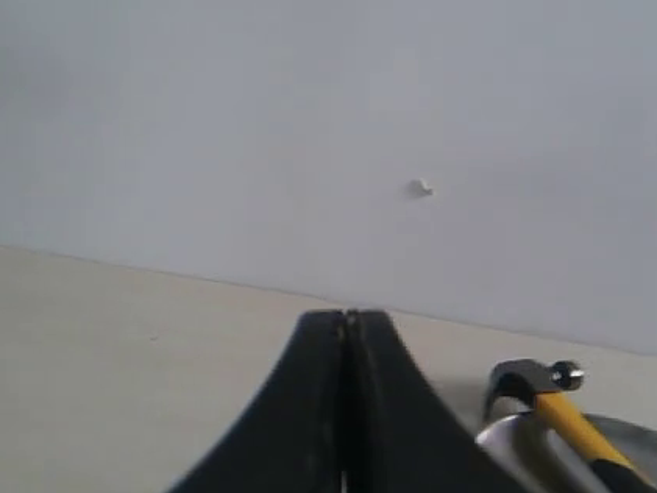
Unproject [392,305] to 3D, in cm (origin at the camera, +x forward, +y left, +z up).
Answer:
(74.5, -6.1, -5.5)

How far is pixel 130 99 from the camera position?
647 mm

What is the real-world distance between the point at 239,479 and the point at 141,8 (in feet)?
1.955

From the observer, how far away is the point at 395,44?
0.628 m

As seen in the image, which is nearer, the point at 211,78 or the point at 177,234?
the point at 211,78

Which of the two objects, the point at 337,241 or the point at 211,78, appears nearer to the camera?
the point at 211,78

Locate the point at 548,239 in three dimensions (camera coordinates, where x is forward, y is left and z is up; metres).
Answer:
(0.715, -0.204, 0.007)

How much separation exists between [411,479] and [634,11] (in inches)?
24.99

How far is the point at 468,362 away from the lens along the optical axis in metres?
0.686

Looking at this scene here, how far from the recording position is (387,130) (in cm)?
66.4

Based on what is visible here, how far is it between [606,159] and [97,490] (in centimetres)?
48.7

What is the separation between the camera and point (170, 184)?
2.244 ft

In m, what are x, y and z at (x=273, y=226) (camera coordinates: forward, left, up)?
(0.705, 0.050, 0.018)

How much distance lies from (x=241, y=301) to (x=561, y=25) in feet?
1.205

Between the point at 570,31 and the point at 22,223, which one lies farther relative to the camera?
the point at 22,223

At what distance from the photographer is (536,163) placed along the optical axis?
0.680 metres

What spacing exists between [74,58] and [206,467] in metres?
0.613

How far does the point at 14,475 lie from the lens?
1.511 feet

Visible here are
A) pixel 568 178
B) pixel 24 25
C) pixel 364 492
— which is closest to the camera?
pixel 364 492

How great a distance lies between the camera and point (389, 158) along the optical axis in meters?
0.676

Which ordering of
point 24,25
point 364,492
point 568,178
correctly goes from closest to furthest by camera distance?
point 364,492 < point 24,25 < point 568,178

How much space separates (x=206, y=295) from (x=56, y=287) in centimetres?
12.6

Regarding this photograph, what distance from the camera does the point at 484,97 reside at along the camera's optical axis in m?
0.651
